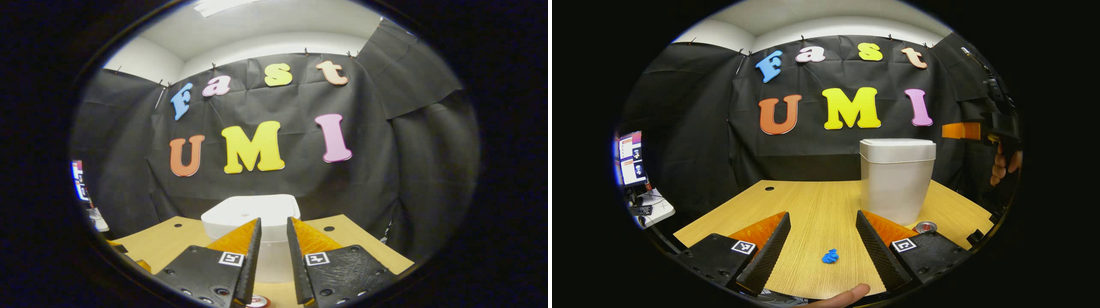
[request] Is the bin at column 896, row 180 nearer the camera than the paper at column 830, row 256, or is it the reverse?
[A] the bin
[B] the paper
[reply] B
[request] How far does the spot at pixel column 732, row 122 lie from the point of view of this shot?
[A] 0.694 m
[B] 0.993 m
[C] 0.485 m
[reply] A
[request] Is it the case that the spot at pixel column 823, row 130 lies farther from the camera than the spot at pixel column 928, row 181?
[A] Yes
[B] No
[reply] A
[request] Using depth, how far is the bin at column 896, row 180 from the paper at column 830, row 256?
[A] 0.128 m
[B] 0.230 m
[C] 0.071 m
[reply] B
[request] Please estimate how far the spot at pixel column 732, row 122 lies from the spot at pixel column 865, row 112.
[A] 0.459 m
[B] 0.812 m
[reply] B
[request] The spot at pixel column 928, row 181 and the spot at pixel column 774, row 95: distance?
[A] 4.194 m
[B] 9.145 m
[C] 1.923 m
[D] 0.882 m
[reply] D
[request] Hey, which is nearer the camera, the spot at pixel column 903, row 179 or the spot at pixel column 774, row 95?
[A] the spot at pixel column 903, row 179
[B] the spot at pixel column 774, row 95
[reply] A
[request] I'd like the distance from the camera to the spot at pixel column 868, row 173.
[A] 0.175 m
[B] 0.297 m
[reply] B
